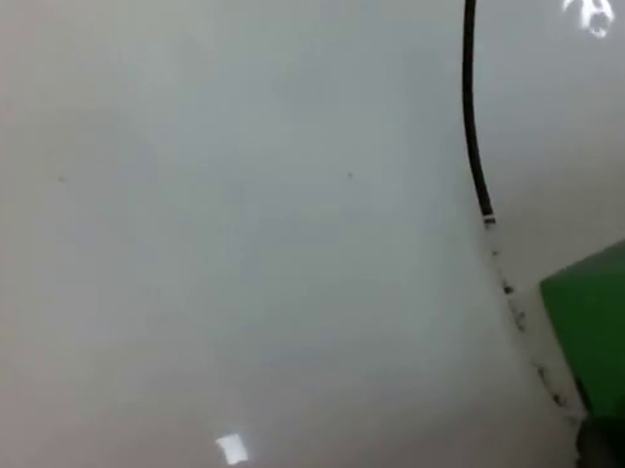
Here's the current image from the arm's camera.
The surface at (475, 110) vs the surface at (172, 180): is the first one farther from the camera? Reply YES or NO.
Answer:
YES
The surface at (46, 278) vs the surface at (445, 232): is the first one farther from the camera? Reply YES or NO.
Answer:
NO
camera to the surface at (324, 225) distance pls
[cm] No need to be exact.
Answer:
Approximately 13 cm
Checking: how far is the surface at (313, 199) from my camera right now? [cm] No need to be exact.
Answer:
Approximately 13 cm
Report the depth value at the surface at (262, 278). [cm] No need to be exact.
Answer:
Approximately 12 cm
